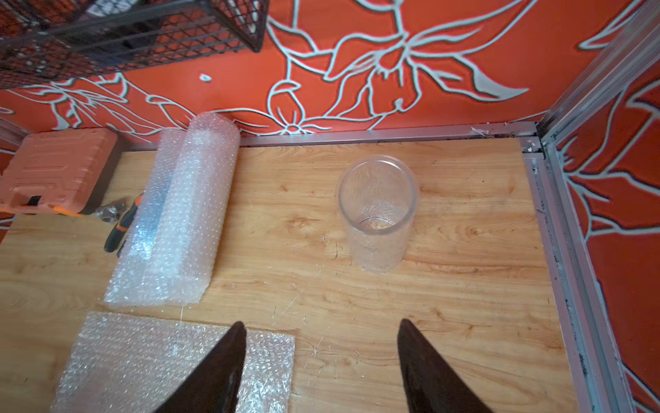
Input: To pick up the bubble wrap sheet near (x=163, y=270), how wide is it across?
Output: Probably around 15.4 centimetres.
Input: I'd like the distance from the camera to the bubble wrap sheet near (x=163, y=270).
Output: Roughly 33.8 centimetres.
